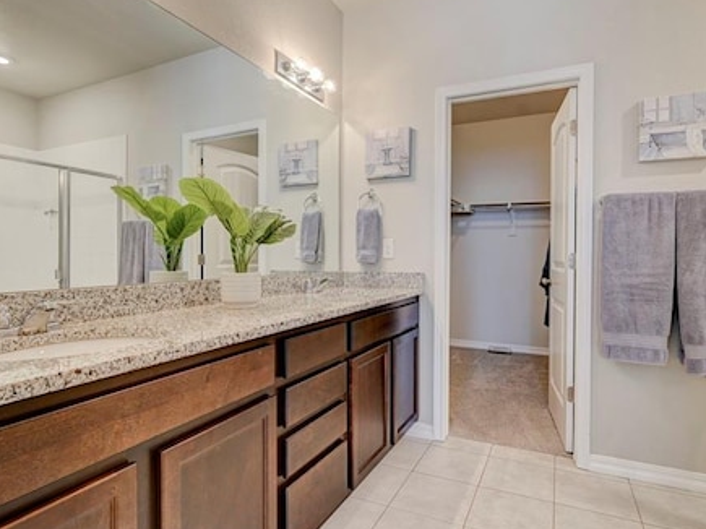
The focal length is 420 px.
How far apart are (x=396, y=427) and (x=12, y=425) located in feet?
5.84

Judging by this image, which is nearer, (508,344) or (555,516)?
(555,516)

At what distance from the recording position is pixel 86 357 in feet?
2.98

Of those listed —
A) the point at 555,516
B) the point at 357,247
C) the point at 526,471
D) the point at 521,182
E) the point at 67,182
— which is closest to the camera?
the point at 67,182

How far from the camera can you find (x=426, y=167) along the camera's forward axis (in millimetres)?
2460

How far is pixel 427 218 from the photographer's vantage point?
8.10 feet

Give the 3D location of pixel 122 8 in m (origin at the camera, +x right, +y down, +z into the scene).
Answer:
(-0.81, -0.91, 1.50)

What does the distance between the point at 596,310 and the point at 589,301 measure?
58mm

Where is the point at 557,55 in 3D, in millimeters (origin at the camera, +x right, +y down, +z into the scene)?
(1080, -1099, 2135)

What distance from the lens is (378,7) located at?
258 cm

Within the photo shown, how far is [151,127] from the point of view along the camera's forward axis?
164 centimetres

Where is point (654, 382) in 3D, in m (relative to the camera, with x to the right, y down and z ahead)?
(1.46, 0.56, 2.00)

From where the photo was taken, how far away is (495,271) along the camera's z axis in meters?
4.46

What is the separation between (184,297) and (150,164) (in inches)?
21.0

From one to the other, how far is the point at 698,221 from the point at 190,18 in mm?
2359

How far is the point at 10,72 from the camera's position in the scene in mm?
1241

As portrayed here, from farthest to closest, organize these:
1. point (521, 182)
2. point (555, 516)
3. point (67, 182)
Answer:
1. point (521, 182)
2. point (555, 516)
3. point (67, 182)

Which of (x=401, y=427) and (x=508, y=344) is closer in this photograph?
(x=401, y=427)

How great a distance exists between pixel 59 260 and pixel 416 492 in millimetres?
1702

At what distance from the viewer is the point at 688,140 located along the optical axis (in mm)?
1853

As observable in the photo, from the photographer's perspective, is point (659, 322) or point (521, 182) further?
point (521, 182)

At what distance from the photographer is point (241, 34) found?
198 centimetres

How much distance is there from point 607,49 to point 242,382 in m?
2.27
